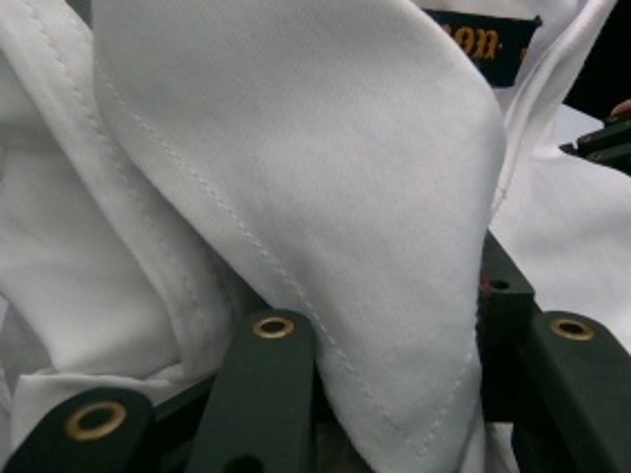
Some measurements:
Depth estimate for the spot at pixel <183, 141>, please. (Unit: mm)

Estimated at 89 millimetres.

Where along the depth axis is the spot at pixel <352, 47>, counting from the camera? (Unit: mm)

Estimated at 78 millimetres.

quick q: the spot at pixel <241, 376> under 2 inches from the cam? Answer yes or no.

no

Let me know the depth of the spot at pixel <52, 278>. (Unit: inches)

I'd say 4.4 inches.

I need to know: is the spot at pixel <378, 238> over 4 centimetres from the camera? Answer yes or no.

yes

